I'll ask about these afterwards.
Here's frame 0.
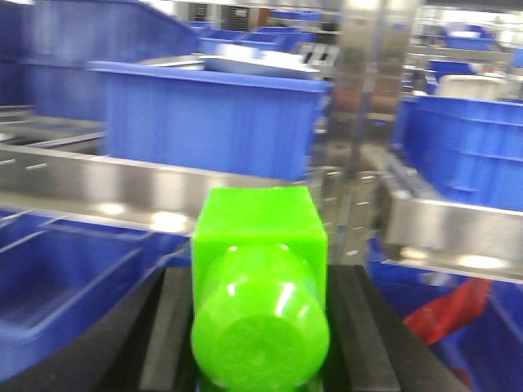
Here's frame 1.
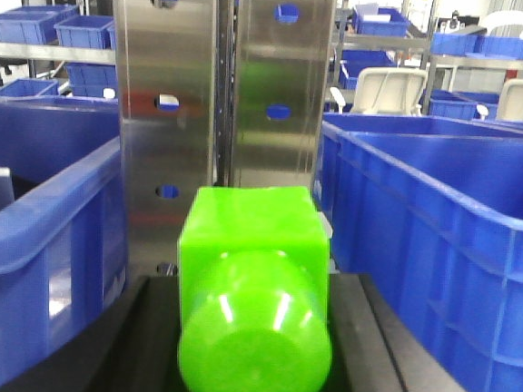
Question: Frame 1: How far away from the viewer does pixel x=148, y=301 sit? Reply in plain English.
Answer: Estimated at 9 cm.

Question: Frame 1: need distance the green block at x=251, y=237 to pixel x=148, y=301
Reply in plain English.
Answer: About 3 cm, straight-line.

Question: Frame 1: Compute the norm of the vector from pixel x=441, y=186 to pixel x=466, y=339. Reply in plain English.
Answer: Straight line: 9 cm.

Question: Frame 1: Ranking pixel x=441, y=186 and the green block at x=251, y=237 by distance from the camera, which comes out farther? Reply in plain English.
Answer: Pixel x=441, y=186, it's more distant.

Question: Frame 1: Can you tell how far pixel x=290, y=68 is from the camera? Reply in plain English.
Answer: That's 22 cm.

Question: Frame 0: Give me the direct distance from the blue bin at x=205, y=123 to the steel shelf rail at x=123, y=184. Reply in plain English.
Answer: It comes to 16 cm.

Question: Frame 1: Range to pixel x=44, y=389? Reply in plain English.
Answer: 7 cm or so.

